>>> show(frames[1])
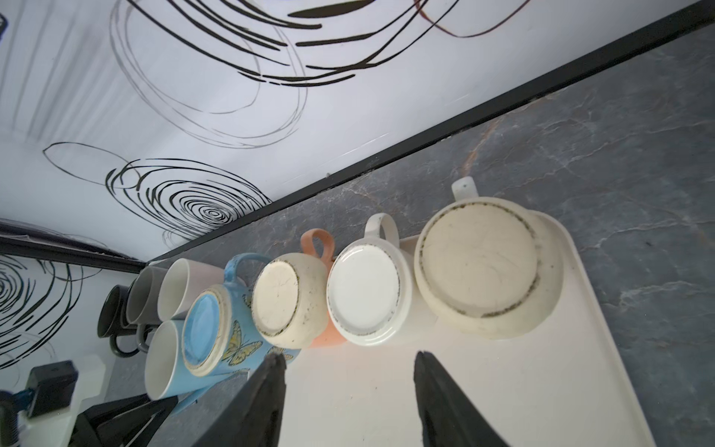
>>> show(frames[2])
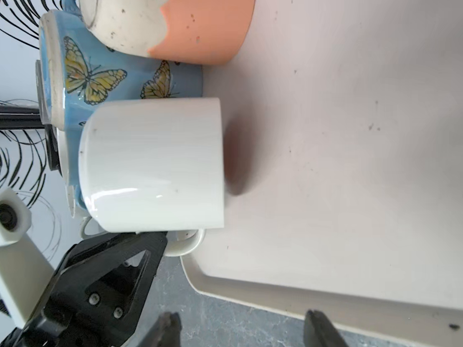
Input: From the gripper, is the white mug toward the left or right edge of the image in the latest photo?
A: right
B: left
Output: B
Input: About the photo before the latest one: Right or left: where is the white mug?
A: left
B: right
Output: A
